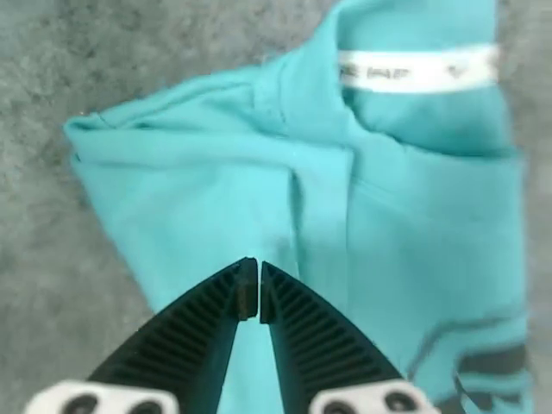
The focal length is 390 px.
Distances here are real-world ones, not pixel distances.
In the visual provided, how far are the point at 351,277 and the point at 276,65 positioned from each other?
0.082 m

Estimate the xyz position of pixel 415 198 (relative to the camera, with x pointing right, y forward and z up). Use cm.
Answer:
(4.5, 13.5, 0.3)

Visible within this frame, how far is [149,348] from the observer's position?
89 mm

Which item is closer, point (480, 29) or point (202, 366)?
point (202, 366)

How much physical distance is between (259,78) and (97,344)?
5.16 inches

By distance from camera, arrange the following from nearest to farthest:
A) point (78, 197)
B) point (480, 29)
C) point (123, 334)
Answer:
point (480, 29)
point (78, 197)
point (123, 334)

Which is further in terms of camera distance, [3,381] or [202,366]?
[3,381]

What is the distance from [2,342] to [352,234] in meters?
0.155

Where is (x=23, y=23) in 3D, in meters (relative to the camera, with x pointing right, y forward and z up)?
(-0.080, 0.118, 0.056)

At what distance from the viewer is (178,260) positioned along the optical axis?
14.3 centimetres

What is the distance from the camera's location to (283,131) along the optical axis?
127 millimetres

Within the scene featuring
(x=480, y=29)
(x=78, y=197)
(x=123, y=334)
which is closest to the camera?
(x=480, y=29)

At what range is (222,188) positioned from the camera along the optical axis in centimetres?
13.3

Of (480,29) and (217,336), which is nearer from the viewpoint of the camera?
(217,336)

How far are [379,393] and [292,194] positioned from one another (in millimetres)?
73

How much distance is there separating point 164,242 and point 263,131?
0.054m

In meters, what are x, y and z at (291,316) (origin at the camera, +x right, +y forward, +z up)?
(0.002, 0.105, -0.029)

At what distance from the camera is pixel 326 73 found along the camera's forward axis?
11.5cm

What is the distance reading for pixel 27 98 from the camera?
0.417 feet

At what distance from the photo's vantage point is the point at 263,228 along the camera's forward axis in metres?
0.139

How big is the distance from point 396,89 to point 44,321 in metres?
0.164

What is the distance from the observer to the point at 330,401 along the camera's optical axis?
7.4 cm

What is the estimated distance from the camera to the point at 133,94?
0.419 ft
